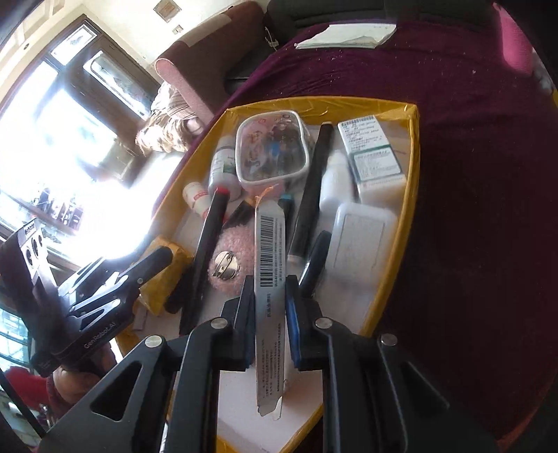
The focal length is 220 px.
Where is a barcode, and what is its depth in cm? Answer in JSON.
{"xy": [268, 222], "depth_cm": 11.7}
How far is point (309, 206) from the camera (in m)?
0.157
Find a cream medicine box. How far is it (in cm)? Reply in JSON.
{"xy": [380, 178], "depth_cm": 11.7}
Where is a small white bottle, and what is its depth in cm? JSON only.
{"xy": [336, 191], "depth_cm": 13.8}
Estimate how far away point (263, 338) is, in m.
0.101
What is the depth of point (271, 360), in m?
0.101
